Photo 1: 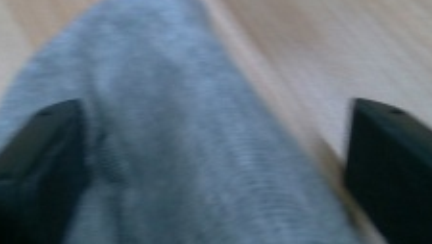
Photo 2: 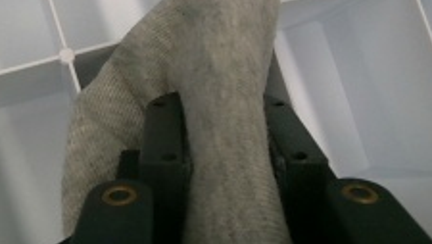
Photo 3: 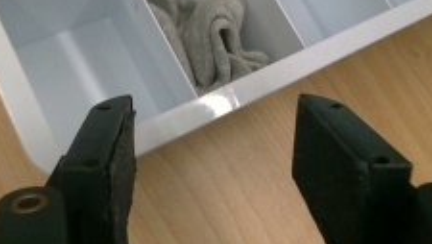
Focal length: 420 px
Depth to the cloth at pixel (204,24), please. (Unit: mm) 207 mm
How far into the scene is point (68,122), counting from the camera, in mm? 201 mm
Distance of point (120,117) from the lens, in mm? 89 mm
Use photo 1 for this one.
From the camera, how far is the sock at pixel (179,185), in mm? 86 mm
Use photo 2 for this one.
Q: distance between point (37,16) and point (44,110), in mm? 37 mm
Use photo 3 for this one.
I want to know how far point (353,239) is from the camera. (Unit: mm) 77 mm
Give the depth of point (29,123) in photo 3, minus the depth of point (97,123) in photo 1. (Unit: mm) 25 mm
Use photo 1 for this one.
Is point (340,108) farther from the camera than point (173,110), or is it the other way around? point (340,108)
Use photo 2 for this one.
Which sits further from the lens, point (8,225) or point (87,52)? point (8,225)
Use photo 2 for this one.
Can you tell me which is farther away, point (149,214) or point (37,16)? point (37,16)
